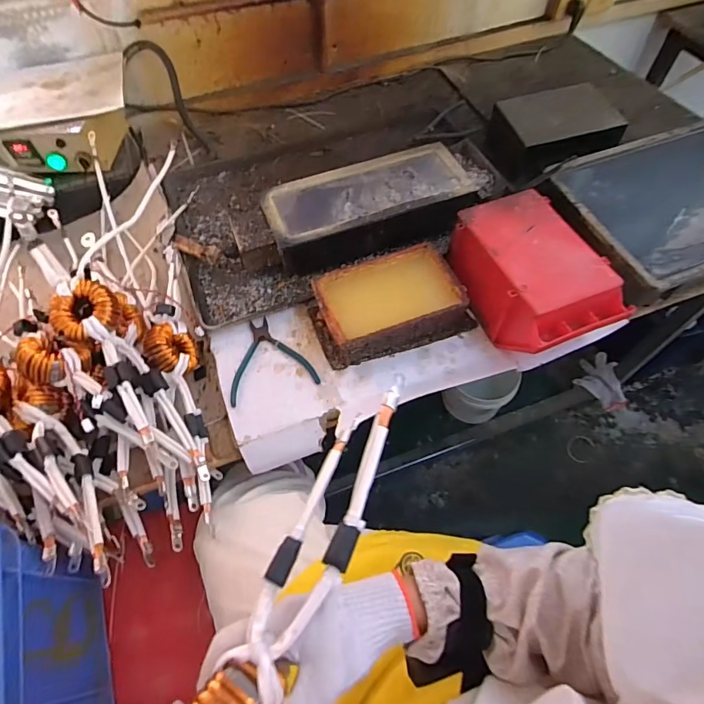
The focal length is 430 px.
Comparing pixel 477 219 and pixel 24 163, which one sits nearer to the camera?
pixel 477 219

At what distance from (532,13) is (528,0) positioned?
0.121 ft

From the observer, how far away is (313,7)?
0.93 meters

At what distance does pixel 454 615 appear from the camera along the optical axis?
0.32 metres

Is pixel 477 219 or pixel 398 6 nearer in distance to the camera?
pixel 477 219

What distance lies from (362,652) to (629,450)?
58.41 inches

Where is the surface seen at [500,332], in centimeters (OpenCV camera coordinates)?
(21.4, -2.8, 62.2)

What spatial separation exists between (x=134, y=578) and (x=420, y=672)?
0.42 meters

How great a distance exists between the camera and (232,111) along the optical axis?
102.0 centimetres

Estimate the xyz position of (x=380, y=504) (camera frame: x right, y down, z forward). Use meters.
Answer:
(0.091, 0.480, 1.361)

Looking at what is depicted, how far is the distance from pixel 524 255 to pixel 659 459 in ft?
4.15

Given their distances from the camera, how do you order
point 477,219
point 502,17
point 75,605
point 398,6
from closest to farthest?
point 75,605 < point 477,219 < point 398,6 < point 502,17

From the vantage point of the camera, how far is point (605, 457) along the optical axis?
1457mm

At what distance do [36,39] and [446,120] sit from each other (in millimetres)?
813

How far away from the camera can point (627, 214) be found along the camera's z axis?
140.7cm

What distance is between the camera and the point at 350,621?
30.1 centimetres

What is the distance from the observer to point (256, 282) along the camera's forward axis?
730 millimetres

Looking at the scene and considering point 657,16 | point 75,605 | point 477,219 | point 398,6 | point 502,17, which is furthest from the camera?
point 657,16

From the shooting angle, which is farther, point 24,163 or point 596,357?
point 596,357

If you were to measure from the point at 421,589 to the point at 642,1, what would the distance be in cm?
173.4

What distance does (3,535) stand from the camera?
0.43 m

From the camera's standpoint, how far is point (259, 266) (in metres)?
0.71

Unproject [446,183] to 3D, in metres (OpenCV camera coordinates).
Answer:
(0.158, -0.282, 0.722)
